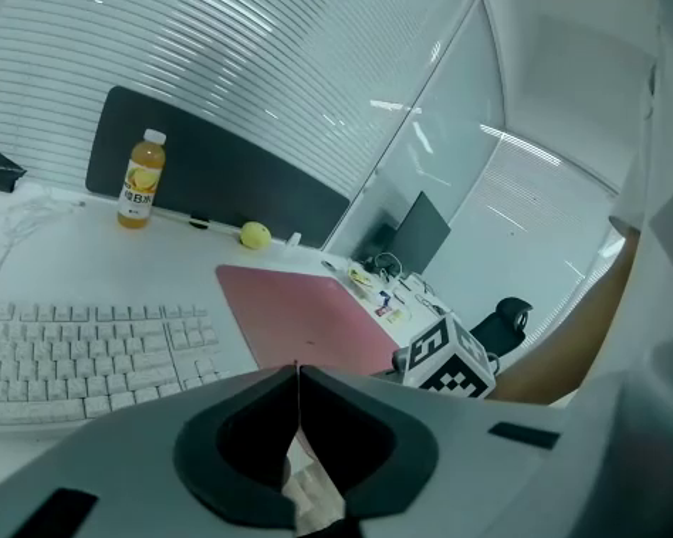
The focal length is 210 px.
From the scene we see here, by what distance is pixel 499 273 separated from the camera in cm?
155.5

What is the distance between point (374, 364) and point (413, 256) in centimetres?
87.3

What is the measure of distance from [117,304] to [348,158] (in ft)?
2.530

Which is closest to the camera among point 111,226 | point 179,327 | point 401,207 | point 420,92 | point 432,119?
point 179,327

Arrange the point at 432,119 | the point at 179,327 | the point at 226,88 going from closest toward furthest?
the point at 179,327 < the point at 226,88 < the point at 432,119

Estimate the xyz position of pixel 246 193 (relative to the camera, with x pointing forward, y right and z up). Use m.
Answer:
(0.529, -0.241, 0.207)

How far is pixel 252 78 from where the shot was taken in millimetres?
377

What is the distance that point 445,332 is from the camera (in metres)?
0.198

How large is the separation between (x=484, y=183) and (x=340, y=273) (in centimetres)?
167.3

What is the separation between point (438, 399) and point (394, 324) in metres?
0.683

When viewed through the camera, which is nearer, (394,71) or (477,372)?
(477,372)

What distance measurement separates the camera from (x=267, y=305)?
1.320ft

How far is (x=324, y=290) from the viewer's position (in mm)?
622

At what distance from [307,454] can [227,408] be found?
0.757 feet

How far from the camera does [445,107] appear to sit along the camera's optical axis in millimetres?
874

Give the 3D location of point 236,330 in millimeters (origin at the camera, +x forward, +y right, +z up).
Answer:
(305, -154, -97)

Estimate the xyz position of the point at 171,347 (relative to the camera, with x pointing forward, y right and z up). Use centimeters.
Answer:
(18.5, -17.7, -8.8)

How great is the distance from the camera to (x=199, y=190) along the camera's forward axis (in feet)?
1.445

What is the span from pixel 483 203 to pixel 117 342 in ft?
7.157

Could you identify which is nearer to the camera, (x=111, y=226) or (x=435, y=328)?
(x=435, y=328)

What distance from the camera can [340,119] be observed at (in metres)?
0.603

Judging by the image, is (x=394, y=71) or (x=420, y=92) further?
(x=420, y=92)

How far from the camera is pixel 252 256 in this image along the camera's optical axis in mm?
528
